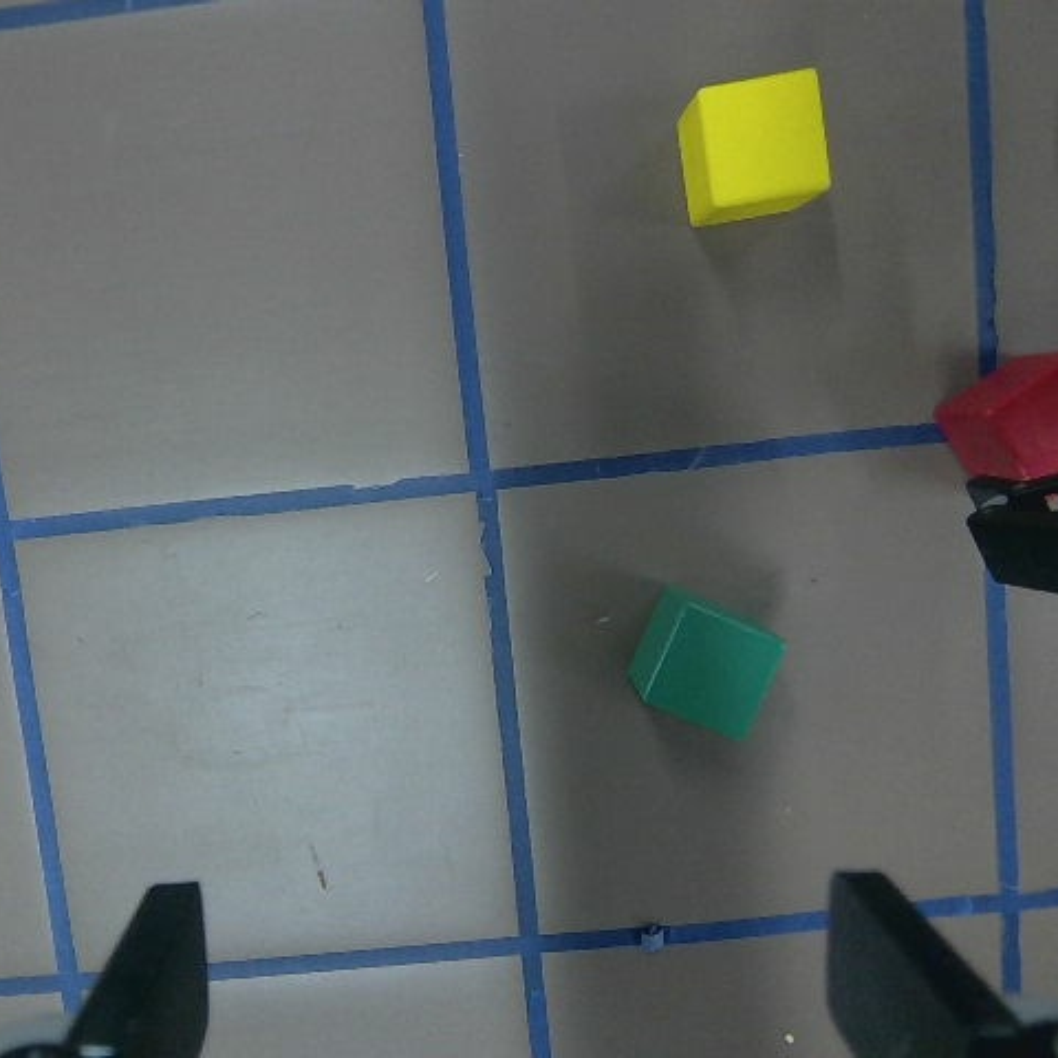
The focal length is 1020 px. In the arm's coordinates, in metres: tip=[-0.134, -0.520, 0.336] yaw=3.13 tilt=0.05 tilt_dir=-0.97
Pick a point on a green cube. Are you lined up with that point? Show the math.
Green cube: at (704, 666)
Spot straight below the gripper: (480, 599)
Gap right in the image ≈ 0.097 m
Gap up in the image ≈ -0.025 m
Image right, in the arm's axes = (cos(yaw), sin(yaw)) = (cos(3.13), sin(3.13)) = (-1.000, 0.012)
Image up, in the arm's axes = (-sin(yaw), cos(yaw)) = (-0.012, -1.000)
Move = gap right · image right + gap up · image up = 0.097 · (-1.000, 0.012) + (-0.025) · (-0.012, -1.000) = (-0.097, 0.026) m
New position = tip + move = (-0.134, -0.520) + (-0.097, 0.026) = (-0.231, -0.494) m
Distance to move = √((-0.097)² + 0.026²) = 0.100 m
Lined up (within 0.02 m)? 0.100 ≥ 0.02, so no
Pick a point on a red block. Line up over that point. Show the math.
Red block: at (1043, 413)
Spot straight below the gripper: (480, 599)
Gap right in the image ≈ 0.240 m
Gap up in the image ≈ 0.084 m
Image right, in the arm's axes = (cos(yaw), sin(yaw)) = (cos(3.13), sin(3.13)) = (-1.000, 0.012)
Image up, in the arm's axes = (-sin(yaw), cos(yaw)) = (-0.012, -1.000)
Move = gap right · image right + gap up · image up = 0.240 · (-1.000, 0.012) + 0.084 · (-0.012, -1.000) = (-0.241, -0.081) m
New position = tip + move = (-0.134, -0.520) + (-0.241, -0.081) = (-0.375, -0.601) m
Distance to move = √((-0.241)² + (-0.081)²) = 0.254 m
Already lined up (within 0.02 m)? 0.254 ≥ 0.02, so no
